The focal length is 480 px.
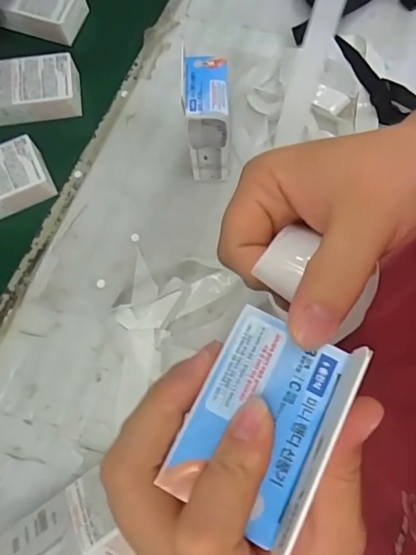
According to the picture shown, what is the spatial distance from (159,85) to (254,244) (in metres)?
0.497

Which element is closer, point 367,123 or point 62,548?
point 62,548

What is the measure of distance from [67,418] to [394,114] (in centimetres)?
52.8

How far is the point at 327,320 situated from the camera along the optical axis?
0.536ft

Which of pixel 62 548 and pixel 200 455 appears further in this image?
pixel 62 548

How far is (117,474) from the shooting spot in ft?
0.534

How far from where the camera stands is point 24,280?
0.570m

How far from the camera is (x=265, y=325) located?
0.172 m

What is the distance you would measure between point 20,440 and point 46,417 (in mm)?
32

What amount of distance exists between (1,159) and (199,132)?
0.820 ft

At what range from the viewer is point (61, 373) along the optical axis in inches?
21.37

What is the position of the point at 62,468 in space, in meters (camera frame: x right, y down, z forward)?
(-0.147, 0.193, 0.521)

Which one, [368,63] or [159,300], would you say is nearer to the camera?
[159,300]

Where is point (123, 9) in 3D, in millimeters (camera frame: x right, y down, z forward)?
(-125, -400, 686)

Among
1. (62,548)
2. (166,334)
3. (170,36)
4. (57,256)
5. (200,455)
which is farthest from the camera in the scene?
(170,36)

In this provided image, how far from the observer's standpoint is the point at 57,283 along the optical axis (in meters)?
0.564

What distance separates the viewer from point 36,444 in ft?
1.736

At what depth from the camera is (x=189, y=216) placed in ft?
1.904

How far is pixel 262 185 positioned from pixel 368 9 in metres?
0.600

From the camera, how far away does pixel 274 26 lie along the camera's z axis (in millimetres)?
636

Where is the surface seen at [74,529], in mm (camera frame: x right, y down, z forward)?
(-116, 220, 452)

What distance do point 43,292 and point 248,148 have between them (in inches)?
11.57

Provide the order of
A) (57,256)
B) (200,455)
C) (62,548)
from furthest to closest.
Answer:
(57,256) > (62,548) > (200,455)
